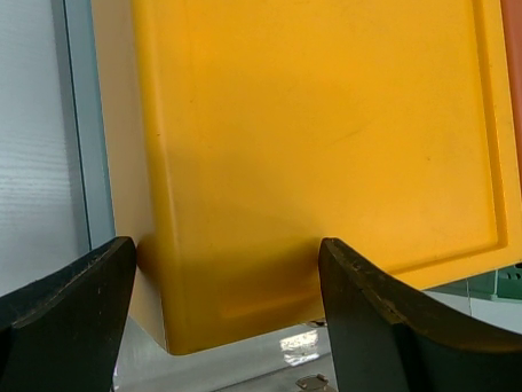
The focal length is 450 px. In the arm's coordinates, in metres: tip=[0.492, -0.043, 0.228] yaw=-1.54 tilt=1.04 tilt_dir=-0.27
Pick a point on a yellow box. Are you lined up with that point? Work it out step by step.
Yellow box: at (316, 85)
Going straight down, the gripper lands at: (226, 246)
Error right in the image ≈ 0.023 m
Error up in the image ≈ 0.052 m
Image right, in the arm's axes = (cos(yaw), sin(yaw)) = (cos(-1.54), sin(-1.54)) = (0.031, -1.000)
Image up, in the arm's axes = (-sin(yaw), cos(yaw)) = (1.000, 0.031)
Move = error right * image right + error up * image up = 0.023 * (0.031, -1.000) + 0.052 * (1.000, 0.031) = (0.053, -0.021) m
Goal = tip + move = (0.492, -0.043) + (0.053, -0.021) = (0.545, -0.064) m
Length of the move = sqrt(0.053^2 + (-0.021)^2) = 0.057 m
Lined up (within 0.02 m)? 0.057 >= 0.02, so no
